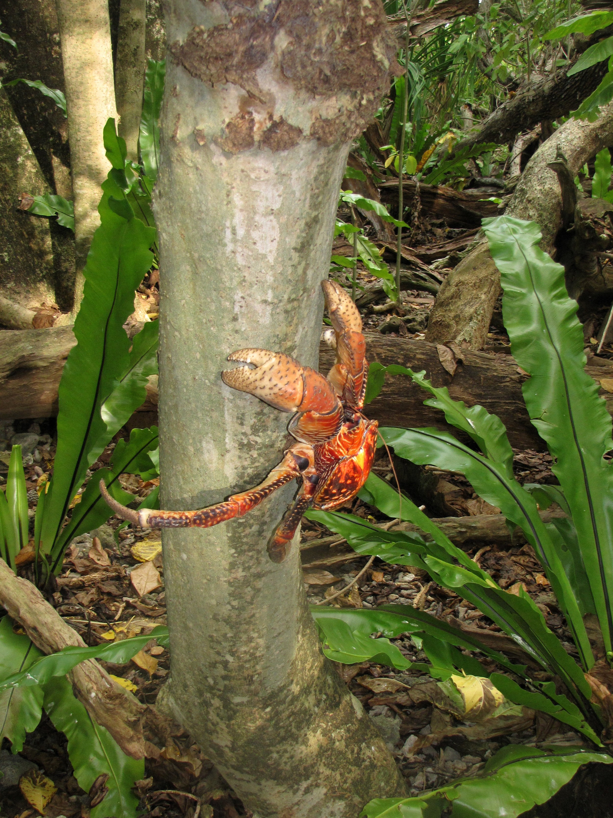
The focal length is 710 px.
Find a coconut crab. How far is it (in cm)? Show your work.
Location: (313, 429)
Endpoints: (208, 527), (360, 316)
Apparent span = sqrt((360 - 208)^2 + (527 - 316)^2) = 260 px
Actual span ≈ 24.6 cm
Depth = focal length * actual span / apparent span = 710 * 24.6 / 260 = 67.2 cm
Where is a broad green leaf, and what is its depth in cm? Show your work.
Location: (96, 348)
Endpoints: (47, 551), (113, 126)
Apparent span = sqrt((113 - 47)^2 + (551 - 126)^2) = 430 px
Actual span ≈ 66.0 cm
Depth = focal length * actual span / apparent span = 710 * 66.0 / 430 = 109.0 cm
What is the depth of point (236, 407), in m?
0.629
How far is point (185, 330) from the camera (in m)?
0.619
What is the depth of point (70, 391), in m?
1.096
